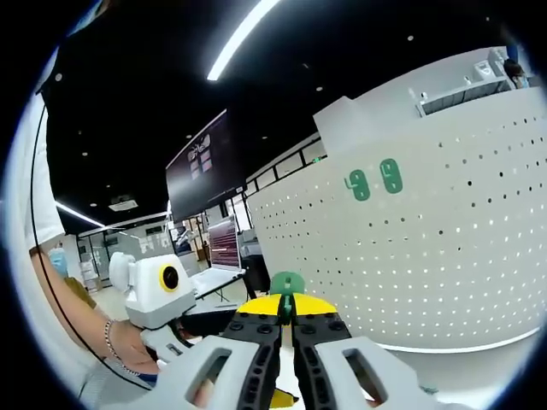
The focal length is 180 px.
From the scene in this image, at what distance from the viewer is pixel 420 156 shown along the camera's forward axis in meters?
0.166

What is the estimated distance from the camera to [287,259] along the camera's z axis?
0.403 metres

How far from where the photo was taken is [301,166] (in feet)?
13.170

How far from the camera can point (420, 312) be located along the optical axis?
7.24 inches

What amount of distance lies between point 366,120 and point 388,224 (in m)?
2.775

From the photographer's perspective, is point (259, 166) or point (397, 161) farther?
point (259, 166)

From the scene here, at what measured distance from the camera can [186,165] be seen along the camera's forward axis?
790mm

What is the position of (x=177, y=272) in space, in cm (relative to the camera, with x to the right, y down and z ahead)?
(-10.7, 6.3, 15.1)

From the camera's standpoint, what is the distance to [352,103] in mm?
2377

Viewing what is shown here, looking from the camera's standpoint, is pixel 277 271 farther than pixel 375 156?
Yes

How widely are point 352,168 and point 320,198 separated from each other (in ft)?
0.259

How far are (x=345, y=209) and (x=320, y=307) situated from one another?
0.672ft

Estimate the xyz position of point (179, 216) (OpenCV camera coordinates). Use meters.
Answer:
(-0.573, 0.037, 0.870)

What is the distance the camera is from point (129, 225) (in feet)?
13.711

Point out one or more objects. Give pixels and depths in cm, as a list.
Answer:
- green hook (286, 284): 12.3 cm

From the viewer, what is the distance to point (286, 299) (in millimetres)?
111

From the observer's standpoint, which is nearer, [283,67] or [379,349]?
[379,349]

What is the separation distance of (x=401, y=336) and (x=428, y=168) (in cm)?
28.1
